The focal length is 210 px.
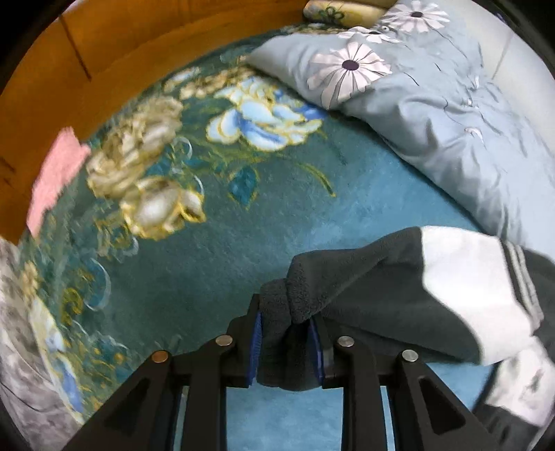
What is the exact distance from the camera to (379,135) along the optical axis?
0.796 ft

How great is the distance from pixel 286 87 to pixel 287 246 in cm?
28.0

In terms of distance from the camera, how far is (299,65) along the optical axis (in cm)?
23.8

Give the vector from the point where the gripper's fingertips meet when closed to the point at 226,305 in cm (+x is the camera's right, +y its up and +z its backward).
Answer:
(-4.6, -1.9, -4.4)

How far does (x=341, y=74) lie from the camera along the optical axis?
0.212 metres

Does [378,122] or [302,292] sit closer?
[302,292]

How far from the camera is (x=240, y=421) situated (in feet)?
0.443

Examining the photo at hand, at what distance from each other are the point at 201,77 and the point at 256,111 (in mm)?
191

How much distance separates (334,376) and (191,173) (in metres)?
0.245

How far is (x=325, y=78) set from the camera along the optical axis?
0.225 meters

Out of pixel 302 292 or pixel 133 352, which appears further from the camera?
pixel 133 352

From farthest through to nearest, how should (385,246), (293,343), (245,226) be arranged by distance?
(245,226), (385,246), (293,343)

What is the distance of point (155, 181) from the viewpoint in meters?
0.227

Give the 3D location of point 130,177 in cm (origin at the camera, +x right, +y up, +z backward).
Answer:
(-20.4, 8.9, -22.9)

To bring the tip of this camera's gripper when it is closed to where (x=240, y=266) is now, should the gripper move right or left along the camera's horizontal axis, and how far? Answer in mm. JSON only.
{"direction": "left", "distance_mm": 35}

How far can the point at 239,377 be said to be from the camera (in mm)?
61

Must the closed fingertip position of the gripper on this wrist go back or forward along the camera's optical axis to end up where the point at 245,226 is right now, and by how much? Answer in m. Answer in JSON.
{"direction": "forward", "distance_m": 0.071}

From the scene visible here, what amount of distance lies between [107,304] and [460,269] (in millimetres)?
377

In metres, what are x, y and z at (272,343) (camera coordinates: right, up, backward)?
(-0.004, -0.052, -0.101)

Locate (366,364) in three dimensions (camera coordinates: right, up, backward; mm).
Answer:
(29, -41, -60)

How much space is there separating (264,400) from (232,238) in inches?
5.93

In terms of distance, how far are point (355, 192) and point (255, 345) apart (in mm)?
187

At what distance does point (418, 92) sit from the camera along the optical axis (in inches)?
7.11

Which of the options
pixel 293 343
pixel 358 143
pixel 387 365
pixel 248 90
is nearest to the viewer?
pixel 387 365

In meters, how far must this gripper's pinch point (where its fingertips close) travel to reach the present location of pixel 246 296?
0.056

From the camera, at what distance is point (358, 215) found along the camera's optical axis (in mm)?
202

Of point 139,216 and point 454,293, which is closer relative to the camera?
point 454,293
